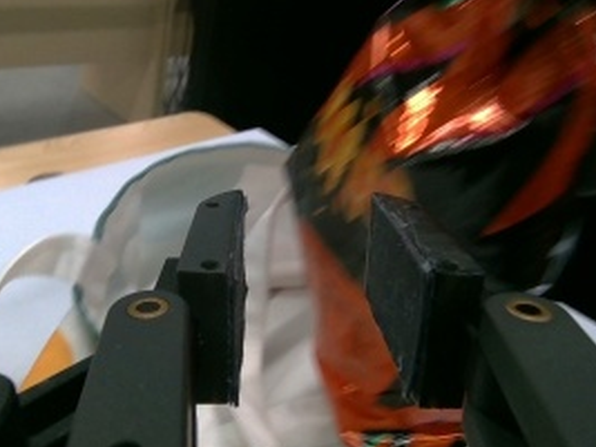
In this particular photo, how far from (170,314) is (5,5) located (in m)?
1.593

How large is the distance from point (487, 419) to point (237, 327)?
0.040m

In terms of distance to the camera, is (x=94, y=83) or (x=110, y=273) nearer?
(x=110, y=273)

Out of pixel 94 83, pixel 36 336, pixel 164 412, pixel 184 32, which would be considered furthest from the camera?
pixel 94 83

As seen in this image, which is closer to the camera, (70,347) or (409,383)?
(409,383)

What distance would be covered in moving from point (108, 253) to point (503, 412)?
0.213 m

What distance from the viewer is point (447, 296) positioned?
0.246 ft

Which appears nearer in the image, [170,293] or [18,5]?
[170,293]

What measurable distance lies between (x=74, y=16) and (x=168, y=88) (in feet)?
1.428

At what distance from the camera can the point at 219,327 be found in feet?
0.255

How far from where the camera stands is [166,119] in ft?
1.911

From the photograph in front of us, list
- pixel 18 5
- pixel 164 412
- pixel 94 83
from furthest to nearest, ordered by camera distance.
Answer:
pixel 94 83
pixel 18 5
pixel 164 412

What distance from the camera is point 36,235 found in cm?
33.6

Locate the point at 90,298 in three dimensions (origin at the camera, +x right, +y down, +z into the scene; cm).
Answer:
(-10.1, 3.6, 22.7)

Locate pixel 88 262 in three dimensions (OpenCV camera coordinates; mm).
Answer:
(-101, 19, 225)

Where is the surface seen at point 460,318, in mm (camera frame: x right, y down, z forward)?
(25, 15, 76)

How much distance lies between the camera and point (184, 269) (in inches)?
3.02

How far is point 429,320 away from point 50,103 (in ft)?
7.317

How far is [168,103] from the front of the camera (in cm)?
185.1

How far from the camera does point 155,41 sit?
1.751 m

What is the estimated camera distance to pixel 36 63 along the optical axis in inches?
57.21

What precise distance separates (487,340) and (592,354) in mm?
12

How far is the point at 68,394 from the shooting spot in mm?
66
